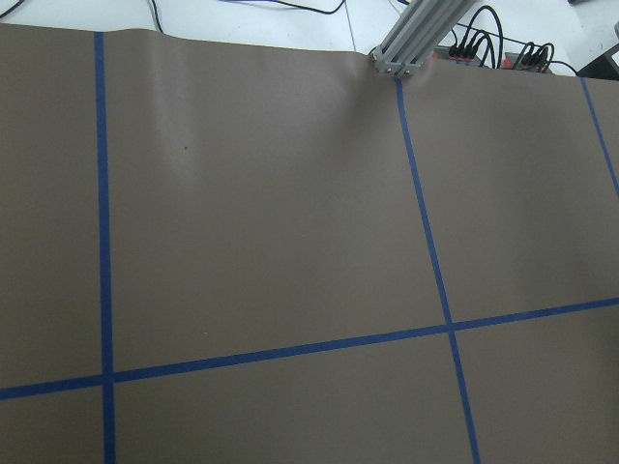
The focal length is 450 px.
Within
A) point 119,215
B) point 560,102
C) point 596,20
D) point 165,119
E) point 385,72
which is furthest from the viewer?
point 596,20

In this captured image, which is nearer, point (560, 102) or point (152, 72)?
point (152, 72)

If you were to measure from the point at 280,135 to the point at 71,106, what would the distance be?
9.49 inches

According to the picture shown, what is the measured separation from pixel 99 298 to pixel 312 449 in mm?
272

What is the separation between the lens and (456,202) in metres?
0.637

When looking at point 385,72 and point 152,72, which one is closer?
point 152,72

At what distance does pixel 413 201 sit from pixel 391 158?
68 millimetres

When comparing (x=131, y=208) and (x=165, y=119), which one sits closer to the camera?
(x=131, y=208)

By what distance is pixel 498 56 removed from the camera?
0.893 metres

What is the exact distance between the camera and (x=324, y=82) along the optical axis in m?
0.620

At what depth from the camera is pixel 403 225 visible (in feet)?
1.955

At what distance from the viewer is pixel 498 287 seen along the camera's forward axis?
61.7 centimetres

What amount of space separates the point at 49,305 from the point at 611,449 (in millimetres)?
716

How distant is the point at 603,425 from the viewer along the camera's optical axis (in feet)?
1.993

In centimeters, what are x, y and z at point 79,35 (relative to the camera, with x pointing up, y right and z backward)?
(23.3, -26.9, -52.4)

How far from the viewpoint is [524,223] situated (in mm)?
667

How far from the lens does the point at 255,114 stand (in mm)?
571

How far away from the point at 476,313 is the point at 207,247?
35.8 cm

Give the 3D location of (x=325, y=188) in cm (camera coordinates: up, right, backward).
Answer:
(5.7, 2.0, -57.3)

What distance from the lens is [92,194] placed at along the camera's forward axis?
0.477 m

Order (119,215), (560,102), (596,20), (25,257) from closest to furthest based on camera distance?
1. (25,257)
2. (119,215)
3. (560,102)
4. (596,20)

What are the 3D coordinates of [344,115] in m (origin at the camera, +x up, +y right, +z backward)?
(0.162, 0.048, -0.615)

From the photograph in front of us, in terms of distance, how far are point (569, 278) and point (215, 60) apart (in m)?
0.589
